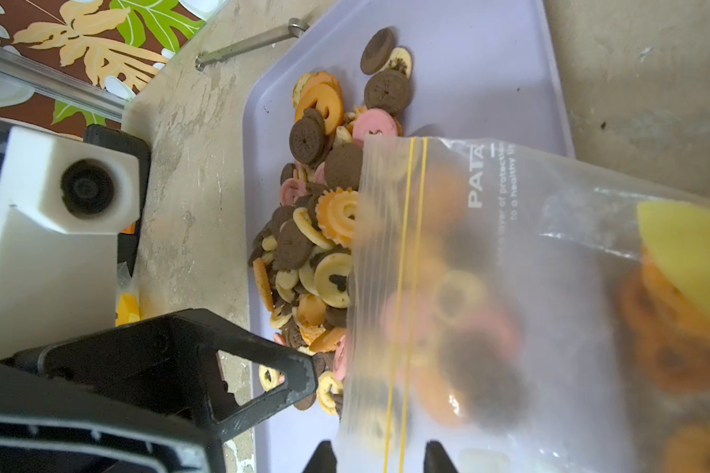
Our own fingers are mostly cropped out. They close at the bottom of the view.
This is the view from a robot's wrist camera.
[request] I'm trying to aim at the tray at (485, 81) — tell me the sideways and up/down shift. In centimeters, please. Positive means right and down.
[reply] 6.0, -9.9
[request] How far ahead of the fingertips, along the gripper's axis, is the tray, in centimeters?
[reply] 14.7
